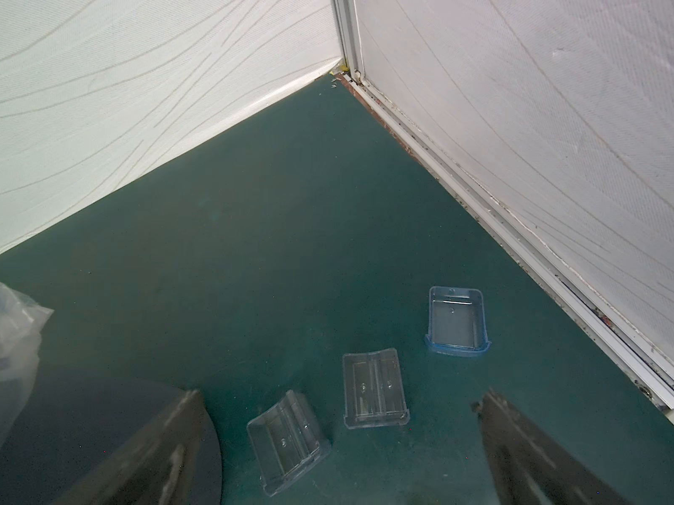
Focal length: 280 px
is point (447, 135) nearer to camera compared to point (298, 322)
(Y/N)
N
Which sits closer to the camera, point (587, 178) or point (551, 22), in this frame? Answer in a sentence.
Comparing point (587, 178) and point (551, 22), the smaller distance from the camera belongs to point (551, 22).
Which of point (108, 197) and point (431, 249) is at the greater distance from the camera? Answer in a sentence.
Of point (108, 197) and point (431, 249), the more remote from the camera is point (108, 197).
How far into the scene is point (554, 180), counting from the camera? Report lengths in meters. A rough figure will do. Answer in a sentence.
Point (554, 180) sits 0.30 metres from the camera.
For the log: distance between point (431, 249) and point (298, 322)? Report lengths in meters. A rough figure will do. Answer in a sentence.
The 3D distance between point (431, 249) and point (298, 322) comes to 0.18 metres.
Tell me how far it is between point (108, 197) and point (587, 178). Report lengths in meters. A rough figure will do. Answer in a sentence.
Measured in 3D, the distance from point (108, 197) to point (587, 178) is 0.70 metres.
